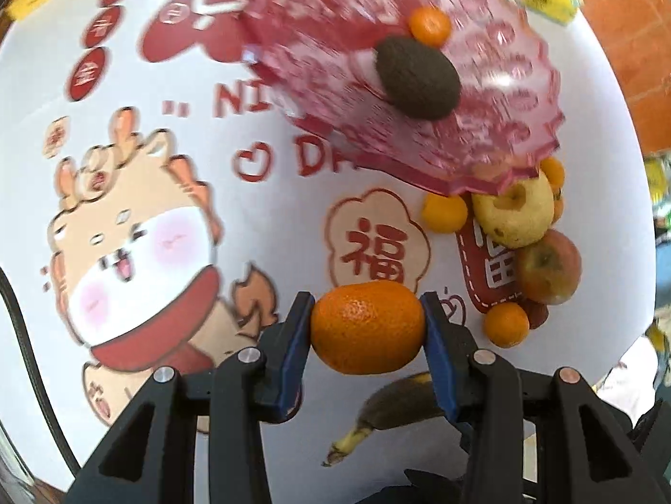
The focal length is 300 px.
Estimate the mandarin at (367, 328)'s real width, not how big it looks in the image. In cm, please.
4.2 centimetres
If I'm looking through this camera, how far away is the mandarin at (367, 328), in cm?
9.4 centimetres
